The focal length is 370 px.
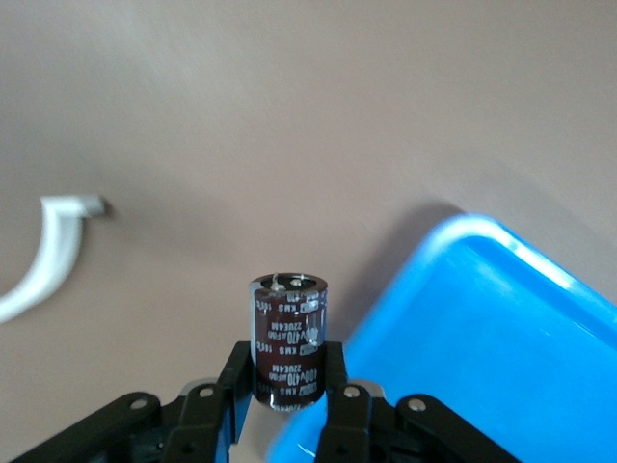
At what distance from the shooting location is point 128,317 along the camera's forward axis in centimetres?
28.5

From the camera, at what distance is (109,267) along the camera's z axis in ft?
0.909

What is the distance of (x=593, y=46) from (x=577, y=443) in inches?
12.39

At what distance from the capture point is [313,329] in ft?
0.450

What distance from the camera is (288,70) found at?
0.254 m

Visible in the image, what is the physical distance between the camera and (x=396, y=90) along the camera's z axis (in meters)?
0.258

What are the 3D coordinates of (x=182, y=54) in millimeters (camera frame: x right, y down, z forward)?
(-87, -122, 250)

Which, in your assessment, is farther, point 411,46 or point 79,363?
point 79,363

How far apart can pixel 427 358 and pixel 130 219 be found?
9.86 inches

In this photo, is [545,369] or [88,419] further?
[545,369]

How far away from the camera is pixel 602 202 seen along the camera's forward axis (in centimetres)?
27.8

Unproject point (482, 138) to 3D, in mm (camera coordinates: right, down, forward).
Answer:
(122, -70, 266)

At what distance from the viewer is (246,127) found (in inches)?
10.26

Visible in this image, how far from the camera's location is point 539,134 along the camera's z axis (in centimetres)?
26.7

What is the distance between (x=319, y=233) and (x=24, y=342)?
24.4 centimetres

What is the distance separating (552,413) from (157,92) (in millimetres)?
399

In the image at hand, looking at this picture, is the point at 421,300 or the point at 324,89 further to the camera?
the point at 421,300

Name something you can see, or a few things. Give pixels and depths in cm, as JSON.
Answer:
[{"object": "upright brown electrolytic capacitor", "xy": [287, 324], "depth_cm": 13.2}]
